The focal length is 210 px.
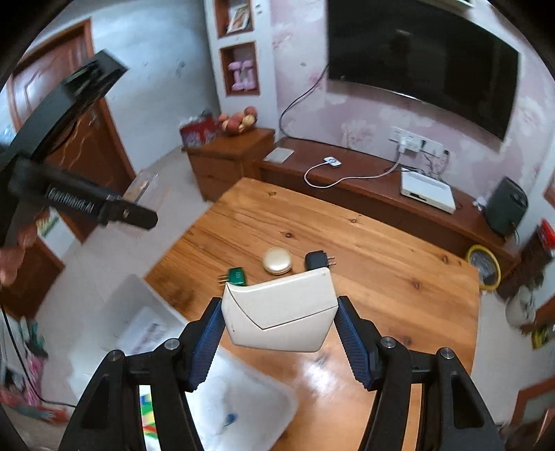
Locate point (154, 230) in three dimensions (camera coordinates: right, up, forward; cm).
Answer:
(-90.9, 10.6, 134.3)

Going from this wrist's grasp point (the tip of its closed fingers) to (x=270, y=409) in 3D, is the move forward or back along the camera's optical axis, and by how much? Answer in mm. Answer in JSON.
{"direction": "forward", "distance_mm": 95}

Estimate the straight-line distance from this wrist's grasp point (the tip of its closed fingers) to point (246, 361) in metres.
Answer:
0.198

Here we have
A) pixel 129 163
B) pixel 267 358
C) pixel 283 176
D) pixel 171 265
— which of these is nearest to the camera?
pixel 267 358

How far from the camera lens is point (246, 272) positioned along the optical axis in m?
0.364

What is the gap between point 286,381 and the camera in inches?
9.89

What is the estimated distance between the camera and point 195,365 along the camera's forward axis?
0.219 ft

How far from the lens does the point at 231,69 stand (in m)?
1.005

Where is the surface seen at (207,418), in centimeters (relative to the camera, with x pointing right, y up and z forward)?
(-10.2, -24.1, 21.2)

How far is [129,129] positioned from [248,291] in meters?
2.258

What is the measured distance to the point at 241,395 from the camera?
23.7 centimetres

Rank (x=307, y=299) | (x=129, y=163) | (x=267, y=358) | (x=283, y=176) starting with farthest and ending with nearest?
(x=129, y=163) → (x=283, y=176) → (x=267, y=358) → (x=307, y=299)

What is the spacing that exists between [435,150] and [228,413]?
4.553 feet

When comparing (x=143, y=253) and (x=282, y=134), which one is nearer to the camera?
(x=143, y=253)

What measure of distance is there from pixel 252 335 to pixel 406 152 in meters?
1.316

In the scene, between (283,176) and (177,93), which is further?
(177,93)

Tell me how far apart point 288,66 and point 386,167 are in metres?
0.830

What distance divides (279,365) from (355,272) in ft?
0.654

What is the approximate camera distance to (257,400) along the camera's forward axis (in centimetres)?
23.2

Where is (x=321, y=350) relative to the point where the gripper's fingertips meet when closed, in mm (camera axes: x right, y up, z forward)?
(56, -114, 146)

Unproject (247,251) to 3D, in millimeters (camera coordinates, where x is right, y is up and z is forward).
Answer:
(-62, -11, 393)

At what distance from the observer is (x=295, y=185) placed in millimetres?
1151

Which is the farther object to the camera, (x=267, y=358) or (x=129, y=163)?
(x=129, y=163)

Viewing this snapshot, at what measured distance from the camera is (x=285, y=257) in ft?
1.182

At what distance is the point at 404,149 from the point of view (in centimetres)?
94.8

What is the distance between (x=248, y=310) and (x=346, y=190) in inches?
39.88

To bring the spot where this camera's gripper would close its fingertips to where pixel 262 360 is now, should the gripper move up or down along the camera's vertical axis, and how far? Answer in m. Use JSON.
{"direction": "down", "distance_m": 0.126}
